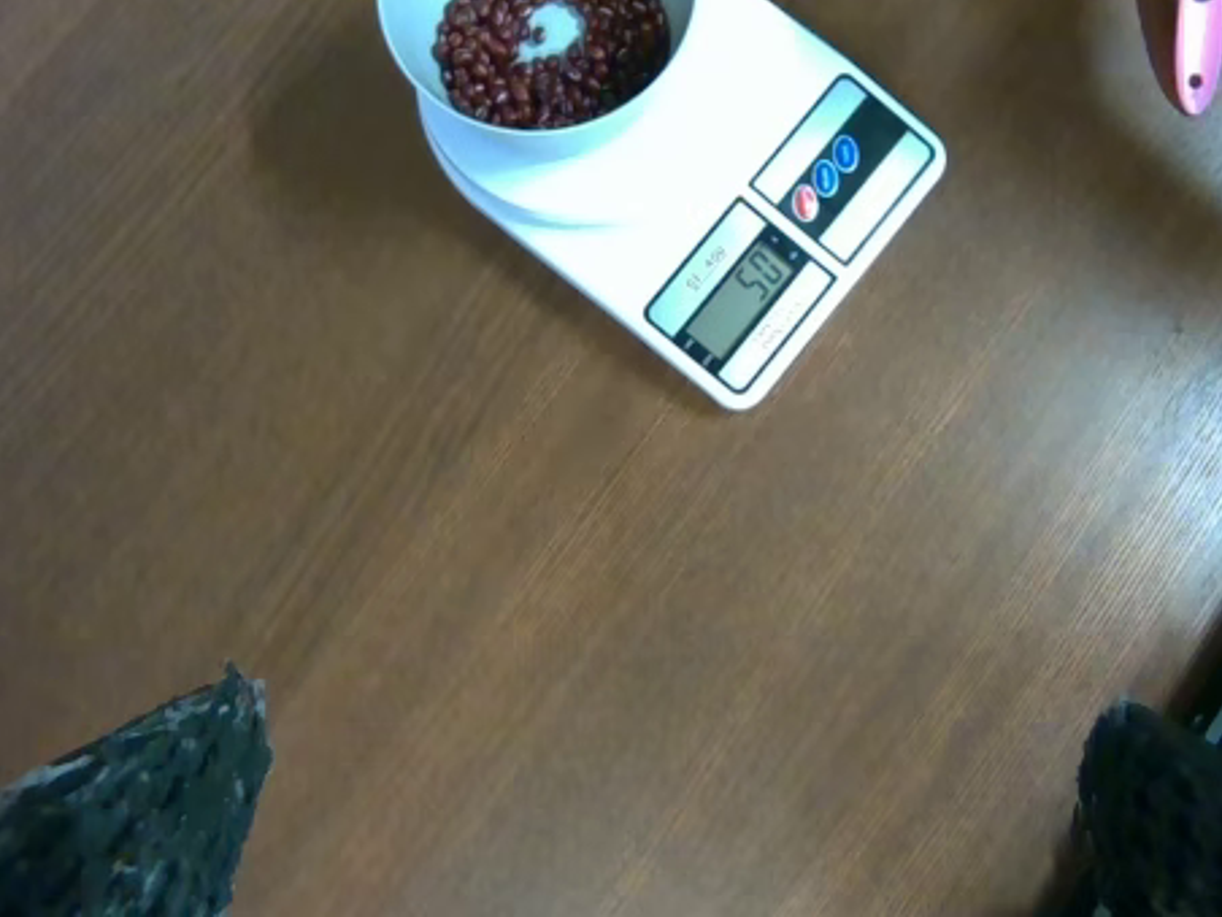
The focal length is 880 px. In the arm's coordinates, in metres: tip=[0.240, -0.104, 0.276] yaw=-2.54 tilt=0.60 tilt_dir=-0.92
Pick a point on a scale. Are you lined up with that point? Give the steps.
Scale: at (715, 204)
Spot straight below the gripper: (705, 603)
Offset right in the picture ~ 0.004 m
Offset up in the picture ~ 0.170 m
Picture right, in the arm's axes = (cos(yaw), sin(yaw)) = (cos(-2.54), sin(-2.54)) = (-0.824, -0.566)
Picture up, in the arm's axes = (-sin(yaw), cos(yaw)) = (0.566, -0.824)
Move = offset right * picture right + offset up * picture up = 0.004 * (-0.824, -0.566) + 0.170 * (0.566, -0.824) = (0.093, -0.142) m
Target = tip + move = (0.240, -0.104) + (0.093, -0.142) = (0.333, -0.246) m
Length of the move = sqrt(0.093**2 + (-0.142)**2) = 0.170 m
Lined up (within 0.02 m)? 0.170 >= 0.02, so no
